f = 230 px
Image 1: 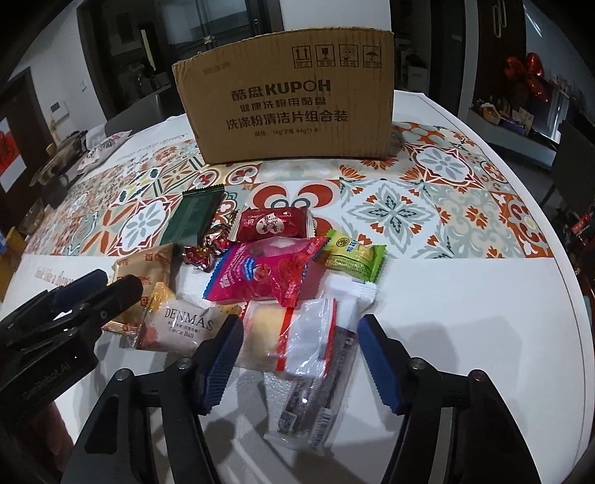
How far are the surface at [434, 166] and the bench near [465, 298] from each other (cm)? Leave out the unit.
17.4
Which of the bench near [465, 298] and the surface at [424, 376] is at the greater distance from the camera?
bench near [465, 298]
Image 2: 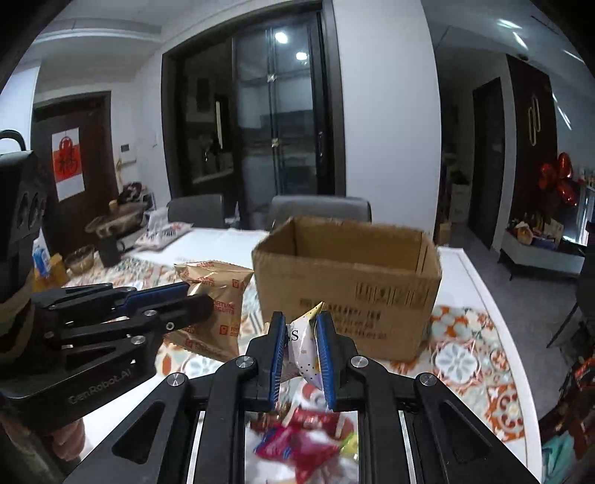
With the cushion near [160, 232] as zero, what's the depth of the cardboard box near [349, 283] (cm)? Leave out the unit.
-46.5
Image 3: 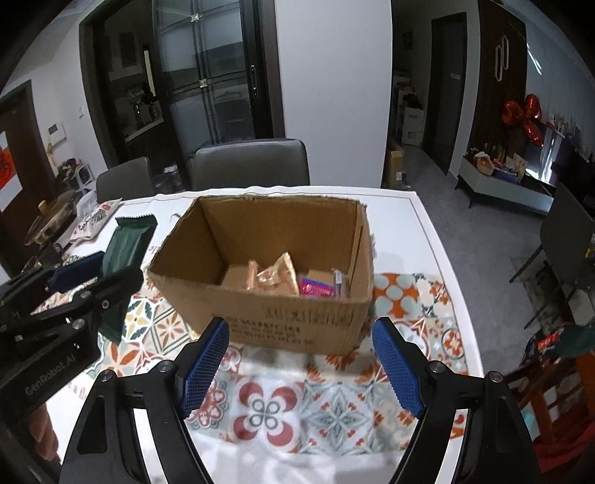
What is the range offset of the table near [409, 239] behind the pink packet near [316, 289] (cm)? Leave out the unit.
10.9
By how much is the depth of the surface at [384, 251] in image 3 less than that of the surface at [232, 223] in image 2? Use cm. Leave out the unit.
205.5
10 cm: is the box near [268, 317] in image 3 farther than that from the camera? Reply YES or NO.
YES
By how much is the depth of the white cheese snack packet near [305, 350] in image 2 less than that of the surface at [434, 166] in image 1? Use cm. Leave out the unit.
11.3
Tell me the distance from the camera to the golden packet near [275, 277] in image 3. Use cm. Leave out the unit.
34.3
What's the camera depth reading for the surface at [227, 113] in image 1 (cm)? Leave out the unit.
20.7
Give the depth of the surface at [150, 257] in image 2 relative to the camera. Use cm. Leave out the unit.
66.2
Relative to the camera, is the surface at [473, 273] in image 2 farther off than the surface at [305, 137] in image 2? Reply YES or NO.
NO
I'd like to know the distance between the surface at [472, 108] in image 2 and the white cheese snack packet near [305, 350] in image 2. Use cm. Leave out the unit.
383.5
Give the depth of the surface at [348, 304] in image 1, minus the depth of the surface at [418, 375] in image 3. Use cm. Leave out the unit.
5.4
